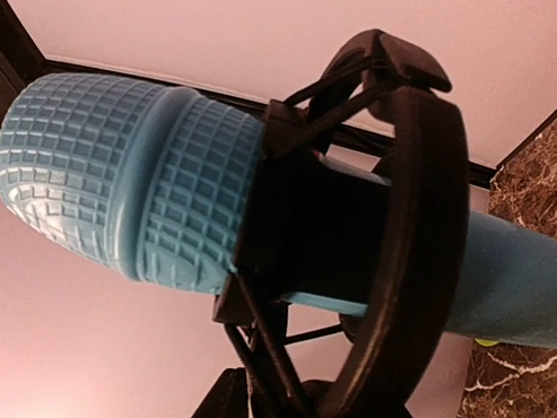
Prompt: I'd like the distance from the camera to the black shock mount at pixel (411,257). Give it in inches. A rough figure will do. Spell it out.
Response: two inches

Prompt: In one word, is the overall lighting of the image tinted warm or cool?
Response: Warm

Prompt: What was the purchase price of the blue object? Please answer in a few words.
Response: Cannot tell from the photo

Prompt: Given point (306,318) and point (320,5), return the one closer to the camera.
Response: point (320,5)

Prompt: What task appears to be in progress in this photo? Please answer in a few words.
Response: Possibly handling a toy microphone

